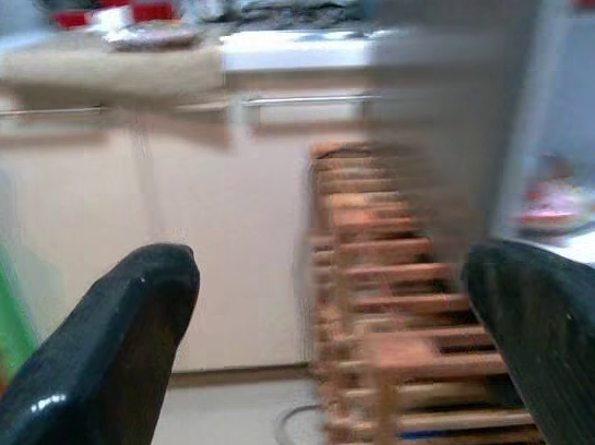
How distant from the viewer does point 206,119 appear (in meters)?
0.736

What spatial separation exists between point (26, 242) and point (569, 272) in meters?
0.947

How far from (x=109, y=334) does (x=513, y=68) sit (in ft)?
0.995

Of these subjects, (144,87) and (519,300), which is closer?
(519,300)

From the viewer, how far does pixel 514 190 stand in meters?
0.334

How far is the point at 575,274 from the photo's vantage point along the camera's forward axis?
7.3 cm

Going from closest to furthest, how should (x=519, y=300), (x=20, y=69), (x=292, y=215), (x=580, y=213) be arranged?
(x=519, y=300) < (x=580, y=213) < (x=20, y=69) < (x=292, y=215)

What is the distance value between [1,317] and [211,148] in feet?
1.794

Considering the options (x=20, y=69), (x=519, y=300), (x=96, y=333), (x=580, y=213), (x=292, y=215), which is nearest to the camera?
(x=96, y=333)

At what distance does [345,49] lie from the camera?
69.2 cm

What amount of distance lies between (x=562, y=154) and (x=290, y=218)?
461mm

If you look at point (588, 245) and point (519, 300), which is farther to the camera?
point (588, 245)

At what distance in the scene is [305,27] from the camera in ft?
2.493

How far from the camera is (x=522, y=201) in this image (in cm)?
34.0

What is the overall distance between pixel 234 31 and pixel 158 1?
1.003 ft

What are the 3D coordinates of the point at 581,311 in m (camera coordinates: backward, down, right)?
(-0.067, 0.013, 0.042)

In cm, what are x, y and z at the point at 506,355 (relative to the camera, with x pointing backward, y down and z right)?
(-9.0, 2.7, 4.2)

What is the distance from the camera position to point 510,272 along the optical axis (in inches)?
3.39

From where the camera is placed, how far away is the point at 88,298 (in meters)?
0.072

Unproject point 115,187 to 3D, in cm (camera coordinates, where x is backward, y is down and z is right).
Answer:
(-78.9, -6.4, -32.5)

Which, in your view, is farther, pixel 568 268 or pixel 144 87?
pixel 144 87

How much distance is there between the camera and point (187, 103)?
70.0cm

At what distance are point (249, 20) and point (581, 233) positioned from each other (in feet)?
2.345
